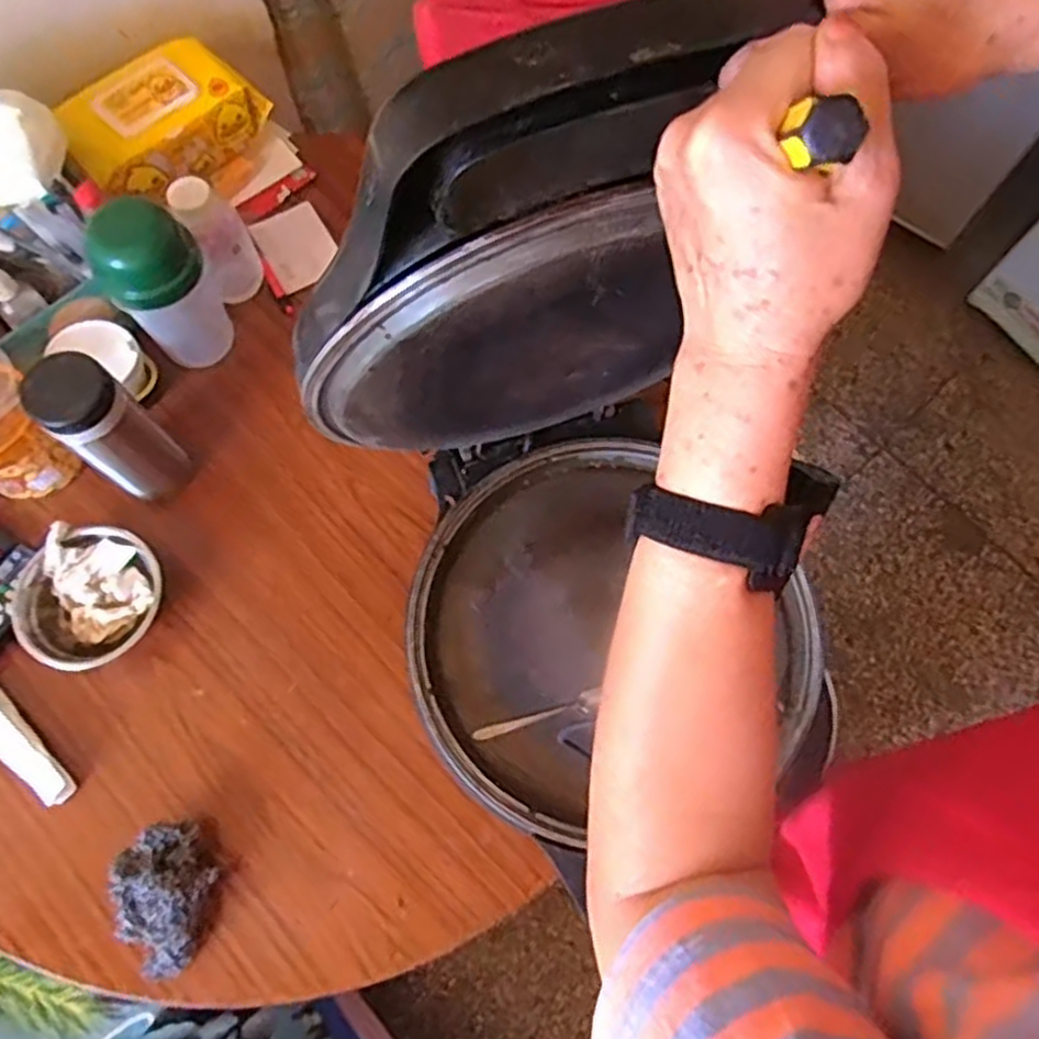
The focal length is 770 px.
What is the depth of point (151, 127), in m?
0.769
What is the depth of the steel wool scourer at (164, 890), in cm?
61.5
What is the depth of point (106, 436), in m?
0.644
